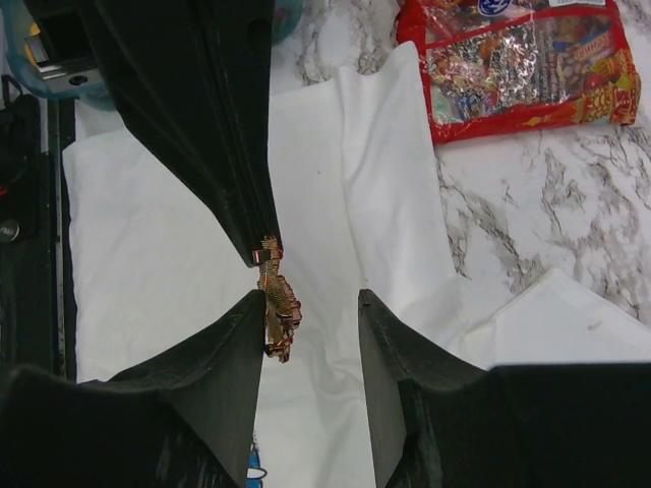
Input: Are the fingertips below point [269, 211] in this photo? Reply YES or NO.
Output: YES
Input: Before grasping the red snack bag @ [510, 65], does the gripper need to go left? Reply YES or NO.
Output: NO
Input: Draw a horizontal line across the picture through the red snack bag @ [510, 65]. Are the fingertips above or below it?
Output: below
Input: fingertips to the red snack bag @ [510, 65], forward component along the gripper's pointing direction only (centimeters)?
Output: around 31.6 cm
